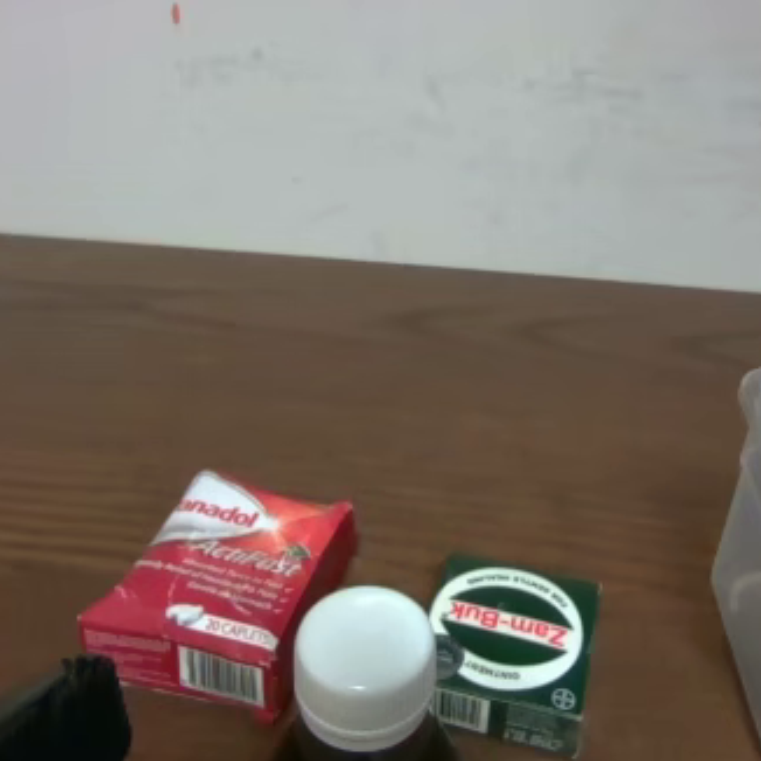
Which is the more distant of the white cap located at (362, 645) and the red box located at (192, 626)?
The red box.
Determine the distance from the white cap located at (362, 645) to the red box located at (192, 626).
11.9 cm.
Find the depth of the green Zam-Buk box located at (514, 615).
27.9 cm.
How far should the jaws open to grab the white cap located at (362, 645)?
2.9 cm.
